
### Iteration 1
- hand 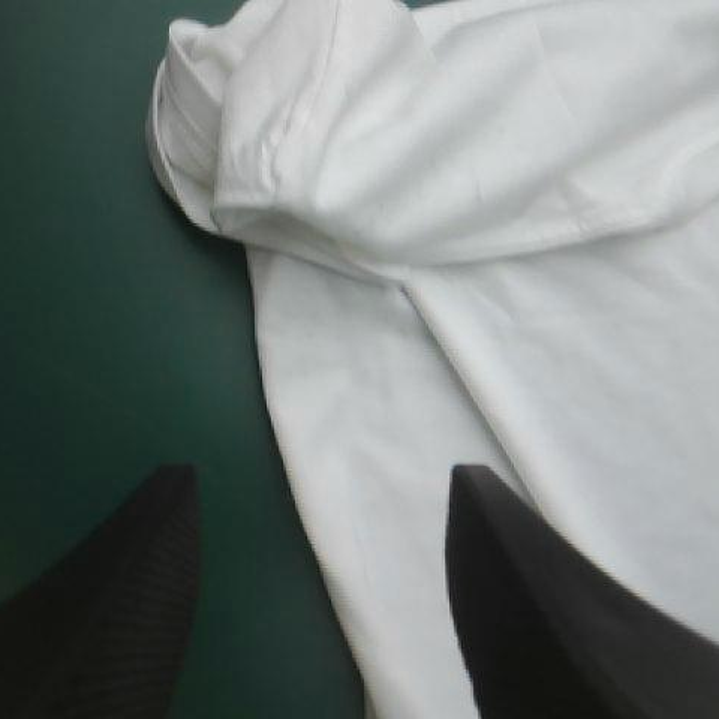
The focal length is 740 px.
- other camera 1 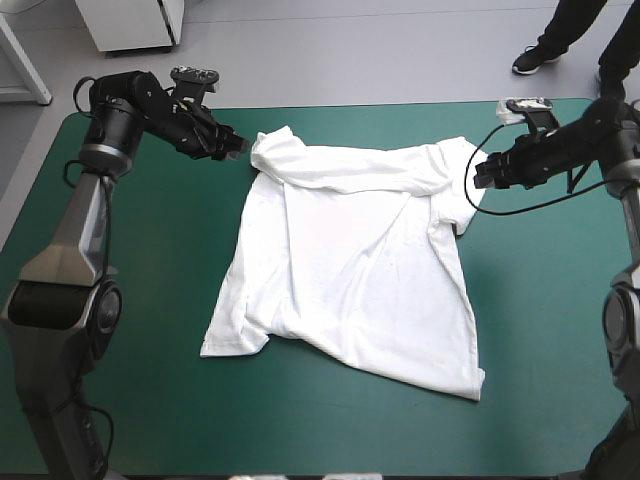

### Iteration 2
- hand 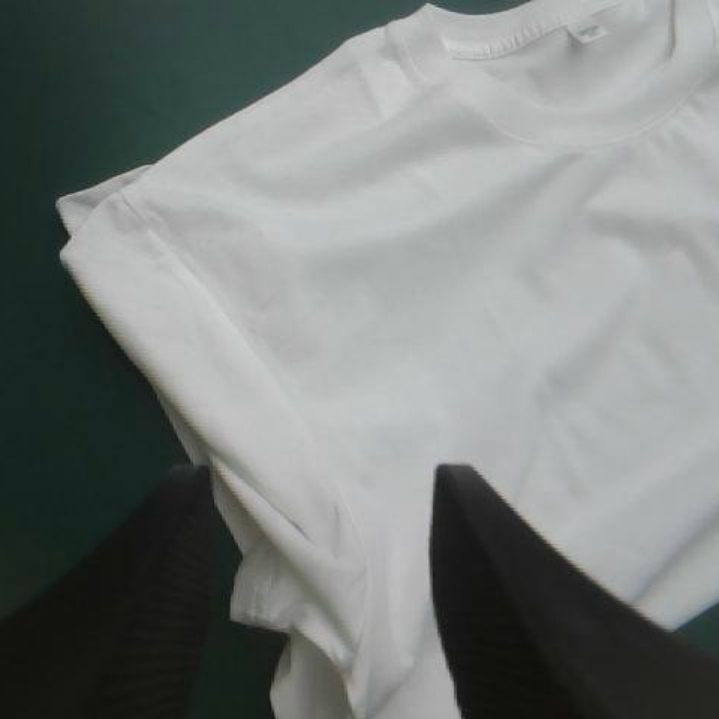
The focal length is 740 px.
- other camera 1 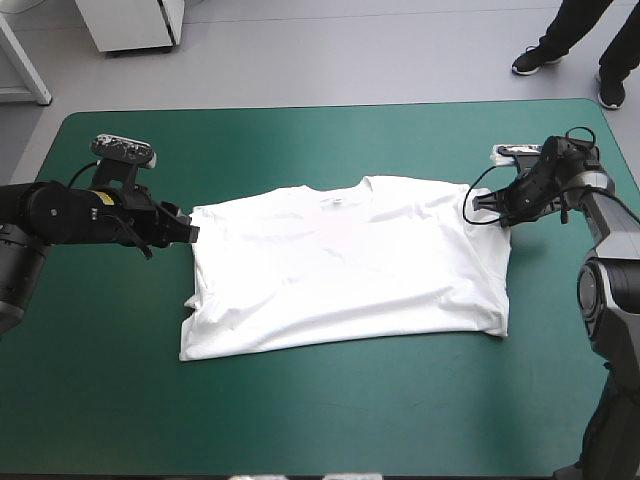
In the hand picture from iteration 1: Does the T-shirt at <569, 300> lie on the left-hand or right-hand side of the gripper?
right
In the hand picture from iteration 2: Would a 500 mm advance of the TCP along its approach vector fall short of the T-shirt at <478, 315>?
No.
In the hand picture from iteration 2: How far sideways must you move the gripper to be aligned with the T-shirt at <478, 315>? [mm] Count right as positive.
73
